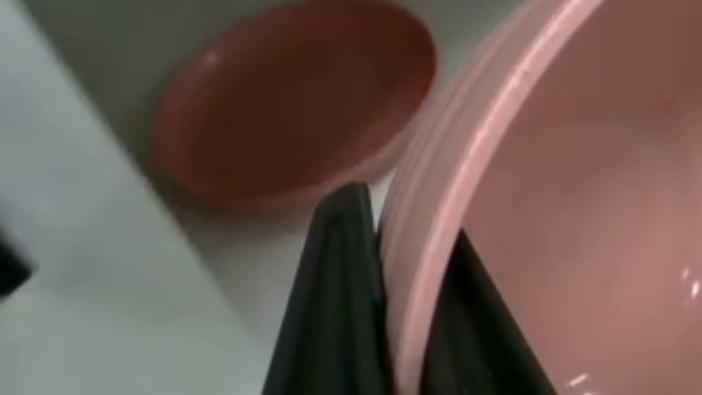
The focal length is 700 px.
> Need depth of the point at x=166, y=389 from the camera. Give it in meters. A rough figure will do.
roughly 0.21 meters
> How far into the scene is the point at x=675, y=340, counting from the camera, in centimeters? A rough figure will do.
roughly 18 centimeters
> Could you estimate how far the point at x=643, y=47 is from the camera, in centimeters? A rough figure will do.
roughly 15 centimeters
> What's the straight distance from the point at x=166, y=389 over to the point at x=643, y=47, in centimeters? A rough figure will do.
roughly 16 centimeters
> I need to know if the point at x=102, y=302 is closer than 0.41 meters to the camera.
yep
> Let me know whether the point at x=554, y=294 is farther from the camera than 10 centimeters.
yep
